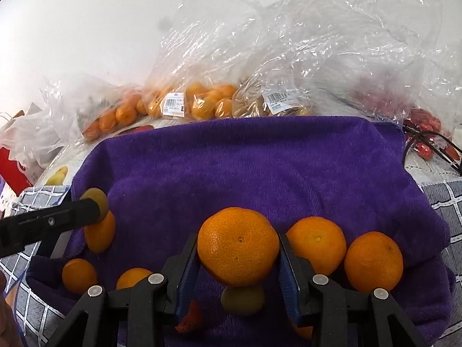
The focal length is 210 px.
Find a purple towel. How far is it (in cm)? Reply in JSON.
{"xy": [339, 170], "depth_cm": 18.1}
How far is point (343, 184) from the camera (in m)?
0.17
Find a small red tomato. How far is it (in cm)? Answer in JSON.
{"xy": [192, 322], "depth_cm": 9.9}
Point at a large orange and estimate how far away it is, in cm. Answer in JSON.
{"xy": [237, 242], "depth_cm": 9.7}
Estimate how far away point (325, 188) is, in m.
0.17
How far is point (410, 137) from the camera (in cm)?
18.3
